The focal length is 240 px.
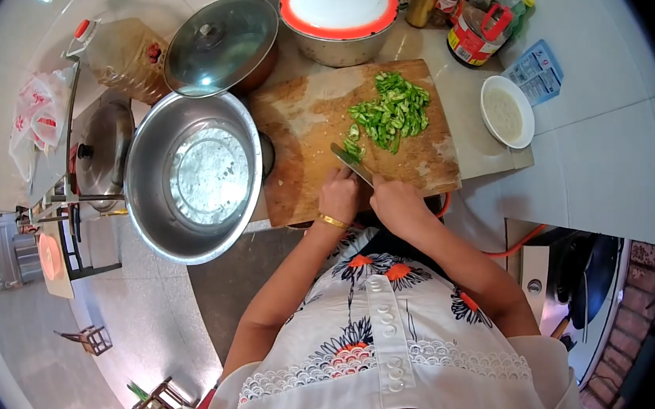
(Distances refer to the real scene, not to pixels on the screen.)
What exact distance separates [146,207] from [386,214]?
513 millimetres

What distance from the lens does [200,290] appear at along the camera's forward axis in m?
1.206

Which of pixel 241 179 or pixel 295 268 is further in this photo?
pixel 241 179

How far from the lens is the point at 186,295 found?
123.3cm

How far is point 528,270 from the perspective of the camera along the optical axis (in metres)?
0.558

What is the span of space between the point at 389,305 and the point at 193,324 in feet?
4.860

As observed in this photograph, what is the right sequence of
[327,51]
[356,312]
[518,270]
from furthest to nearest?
[518,270]
[327,51]
[356,312]

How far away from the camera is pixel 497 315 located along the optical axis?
22.8 cm

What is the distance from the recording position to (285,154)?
45.9 centimetres

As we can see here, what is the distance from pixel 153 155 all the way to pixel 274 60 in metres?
0.361

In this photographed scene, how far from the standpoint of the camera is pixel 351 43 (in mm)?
355

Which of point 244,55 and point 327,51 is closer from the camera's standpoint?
point 327,51

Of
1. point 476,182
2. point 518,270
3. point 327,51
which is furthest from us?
point 476,182

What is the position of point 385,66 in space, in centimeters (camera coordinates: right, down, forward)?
(12.3, -28.4, 43.3)

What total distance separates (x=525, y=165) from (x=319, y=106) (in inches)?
20.32

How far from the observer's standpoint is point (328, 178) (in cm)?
39.2

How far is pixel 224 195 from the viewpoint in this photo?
1.561ft

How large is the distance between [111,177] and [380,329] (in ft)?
2.046

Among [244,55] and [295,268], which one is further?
[244,55]

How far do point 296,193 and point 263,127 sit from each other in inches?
5.91

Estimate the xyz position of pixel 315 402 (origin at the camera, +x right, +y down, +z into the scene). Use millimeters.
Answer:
(-7, 170, 156)

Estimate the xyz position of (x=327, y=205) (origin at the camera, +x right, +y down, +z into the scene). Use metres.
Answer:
(-0.001, 0.002, 0.390)

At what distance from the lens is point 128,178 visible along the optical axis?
0.394 m
